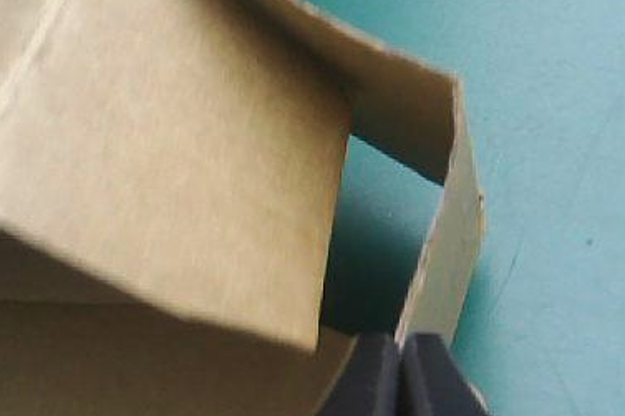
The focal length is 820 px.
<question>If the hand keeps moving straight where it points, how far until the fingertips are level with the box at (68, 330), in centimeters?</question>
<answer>Roughly 19.0cm.</answer>
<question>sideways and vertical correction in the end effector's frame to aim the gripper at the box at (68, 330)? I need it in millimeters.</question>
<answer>It's 133mm left and 105mm down.</answer>
